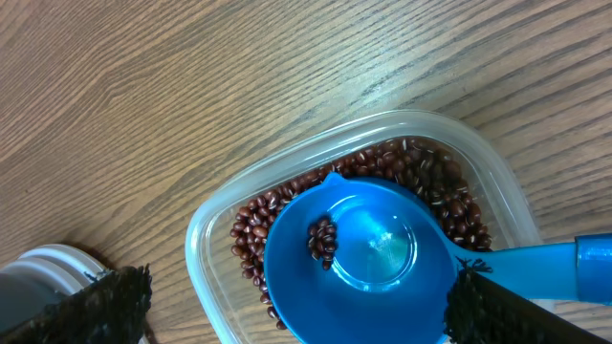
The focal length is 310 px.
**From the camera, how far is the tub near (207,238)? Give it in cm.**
Approx. 16.6 centimetres.

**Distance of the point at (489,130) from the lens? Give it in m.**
Approx. 0.176 metres.

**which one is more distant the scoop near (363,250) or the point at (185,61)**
The point at (185,61).

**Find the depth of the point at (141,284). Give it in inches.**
Approx. 3.6 inches.

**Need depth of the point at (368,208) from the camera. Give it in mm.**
Approx. 173 millimetres.

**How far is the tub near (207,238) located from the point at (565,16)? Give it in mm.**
Approx. 218 millimetres.

